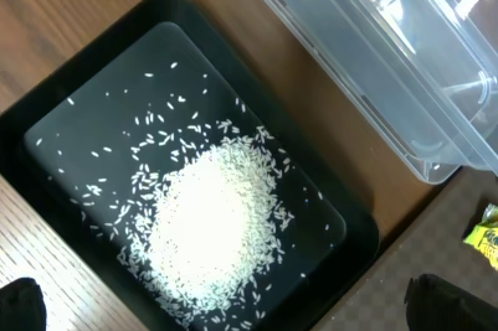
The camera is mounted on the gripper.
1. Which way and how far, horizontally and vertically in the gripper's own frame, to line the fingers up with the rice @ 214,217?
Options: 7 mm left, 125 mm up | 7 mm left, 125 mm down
7 mm left, 125 mm down
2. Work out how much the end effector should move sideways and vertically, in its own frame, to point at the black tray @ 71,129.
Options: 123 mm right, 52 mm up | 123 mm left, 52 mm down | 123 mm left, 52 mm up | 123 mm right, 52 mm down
123 mm left, 52 mm down
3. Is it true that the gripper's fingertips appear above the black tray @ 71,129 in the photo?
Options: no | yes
no
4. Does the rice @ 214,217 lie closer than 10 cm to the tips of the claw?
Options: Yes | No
No
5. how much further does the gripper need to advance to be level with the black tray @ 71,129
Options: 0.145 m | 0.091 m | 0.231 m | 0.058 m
0.231 m
